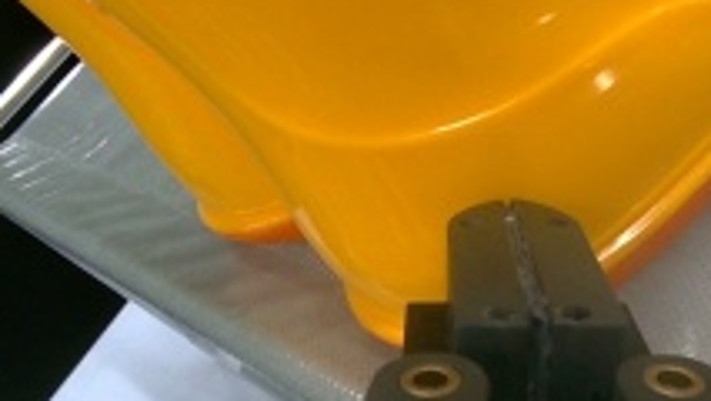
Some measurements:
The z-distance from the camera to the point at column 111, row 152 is 27 cm.
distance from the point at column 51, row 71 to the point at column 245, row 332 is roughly 24 cm
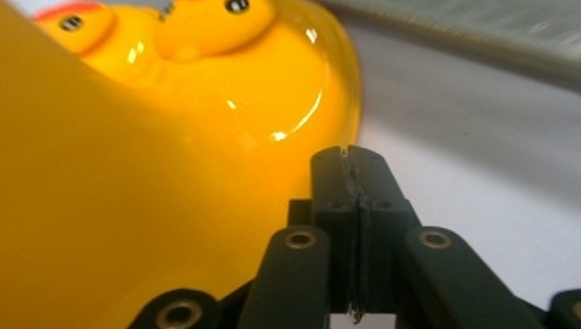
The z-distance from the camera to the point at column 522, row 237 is 12 cm.
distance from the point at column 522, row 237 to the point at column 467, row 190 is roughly 2 cm
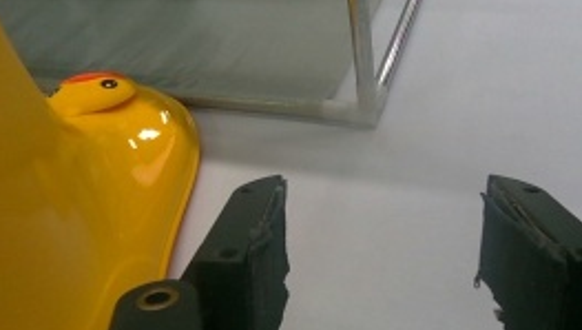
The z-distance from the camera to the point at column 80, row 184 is 22 cm.
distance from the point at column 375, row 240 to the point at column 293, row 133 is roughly 9 cm
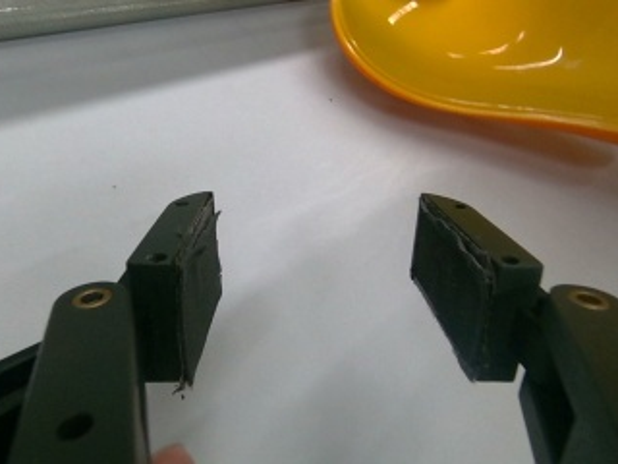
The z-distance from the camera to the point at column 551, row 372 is 7 cm.
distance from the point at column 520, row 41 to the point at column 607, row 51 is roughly 4 cm
